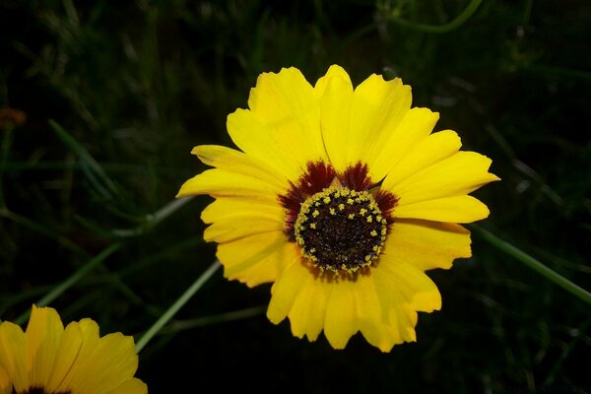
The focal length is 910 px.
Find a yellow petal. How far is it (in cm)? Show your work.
Pixel: (281, 122)
Endpoints: (273, 73), (290, 178)
Span in pixels = √((290 - 273)² + (178 - 73)²) = 106 px
Real span ≈ 1.5 cm
Depth = focal length × real span / span in pixels = 910 × 1.5 / 106 = 12.9 cm
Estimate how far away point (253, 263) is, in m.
0.13
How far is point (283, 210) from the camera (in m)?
0.13
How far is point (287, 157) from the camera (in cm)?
13.0
